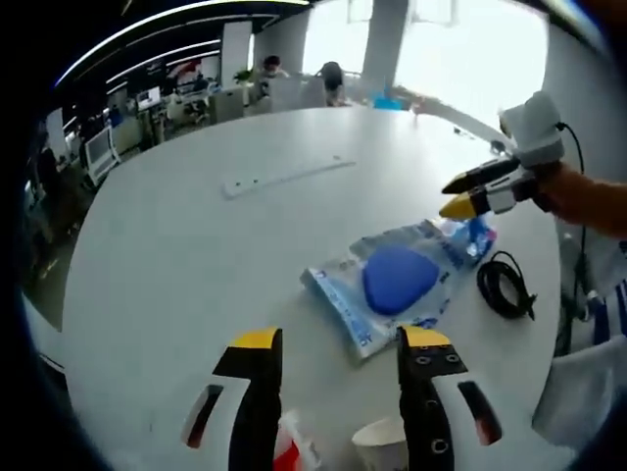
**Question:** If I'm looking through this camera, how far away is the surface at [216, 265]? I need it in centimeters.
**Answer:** 23.0 centimeters.

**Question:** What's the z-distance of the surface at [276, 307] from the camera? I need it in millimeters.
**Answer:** It's about 206 millimeters away.

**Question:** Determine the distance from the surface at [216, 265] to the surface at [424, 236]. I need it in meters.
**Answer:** That's roughly 0.291 meters.

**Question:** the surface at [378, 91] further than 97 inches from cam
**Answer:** No.

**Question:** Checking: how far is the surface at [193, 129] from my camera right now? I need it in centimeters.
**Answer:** It's 280.1 centimeters away.

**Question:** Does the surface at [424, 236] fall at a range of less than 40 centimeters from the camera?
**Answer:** Yes.

